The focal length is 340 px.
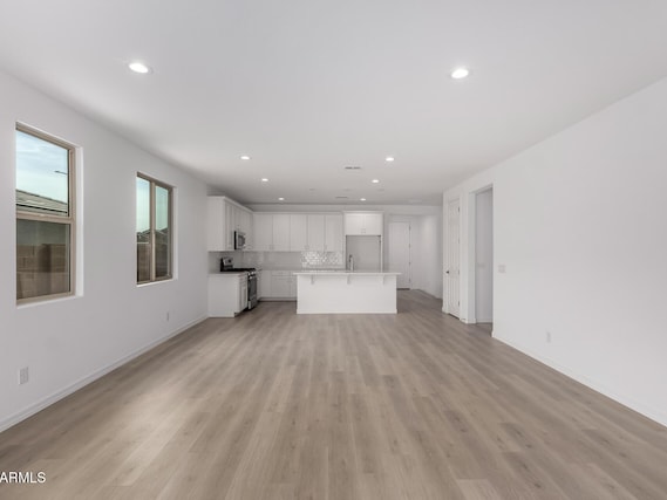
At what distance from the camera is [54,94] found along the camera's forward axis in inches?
116

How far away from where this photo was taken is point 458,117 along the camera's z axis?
333 centimetres

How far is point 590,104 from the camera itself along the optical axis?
3.03m

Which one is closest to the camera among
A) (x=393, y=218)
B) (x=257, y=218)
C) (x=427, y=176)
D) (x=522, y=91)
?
(x=522, y=91)

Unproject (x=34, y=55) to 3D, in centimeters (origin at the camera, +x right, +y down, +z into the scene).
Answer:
(-206, -134, 236)

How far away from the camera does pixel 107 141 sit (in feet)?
12.4

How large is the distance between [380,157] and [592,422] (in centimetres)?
368

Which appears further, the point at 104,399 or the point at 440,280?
the point at 440,280

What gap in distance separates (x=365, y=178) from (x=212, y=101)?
3.54 meters

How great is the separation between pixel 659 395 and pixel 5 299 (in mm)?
5113

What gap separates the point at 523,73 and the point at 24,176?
408 centimetres

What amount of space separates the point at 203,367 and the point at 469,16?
4.07 m

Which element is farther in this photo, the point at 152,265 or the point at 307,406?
the point at 152,265

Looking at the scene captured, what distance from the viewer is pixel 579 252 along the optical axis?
3.45 m

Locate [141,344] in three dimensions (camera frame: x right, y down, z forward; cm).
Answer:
(-250, 124, 443)

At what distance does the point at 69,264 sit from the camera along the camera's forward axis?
3.34 meters

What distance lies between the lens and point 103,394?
10.5 ft

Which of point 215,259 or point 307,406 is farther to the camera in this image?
point 215,259

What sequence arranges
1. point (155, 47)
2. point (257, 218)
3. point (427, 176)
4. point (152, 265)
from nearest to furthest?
point (155, 47) → point (152, 265) → point (427, 176) → point (257, 218)

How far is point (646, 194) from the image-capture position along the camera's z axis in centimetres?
275

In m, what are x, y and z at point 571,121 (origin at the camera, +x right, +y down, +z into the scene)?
(2.43, -1.32, 3.42)

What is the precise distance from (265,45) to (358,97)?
98 centimetres

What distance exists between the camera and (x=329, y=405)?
9.63 ft
